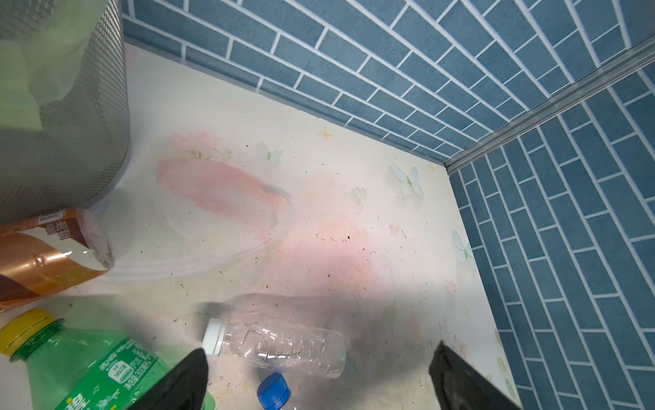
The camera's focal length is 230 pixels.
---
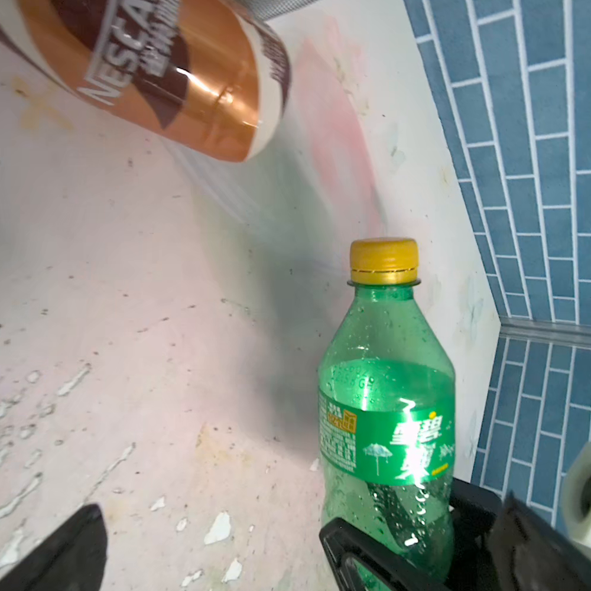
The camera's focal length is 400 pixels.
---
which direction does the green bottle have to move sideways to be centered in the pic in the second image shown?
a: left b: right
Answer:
a: left
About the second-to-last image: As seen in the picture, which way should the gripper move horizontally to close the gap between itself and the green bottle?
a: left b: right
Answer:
a: left
